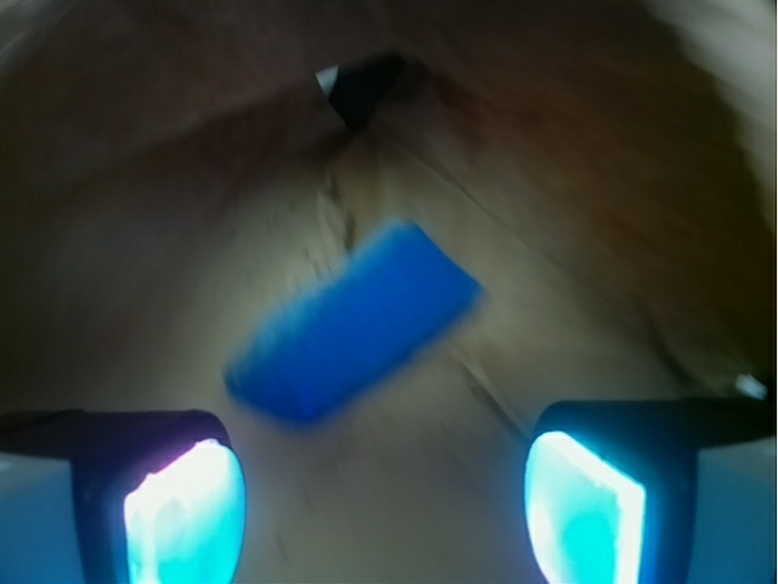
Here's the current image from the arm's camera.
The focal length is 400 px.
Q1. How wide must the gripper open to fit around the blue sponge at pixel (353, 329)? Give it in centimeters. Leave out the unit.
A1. 3.0

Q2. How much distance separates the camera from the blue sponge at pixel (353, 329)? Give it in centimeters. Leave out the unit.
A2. 10.8

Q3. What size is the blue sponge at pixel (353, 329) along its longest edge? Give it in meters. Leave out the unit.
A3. 0.066

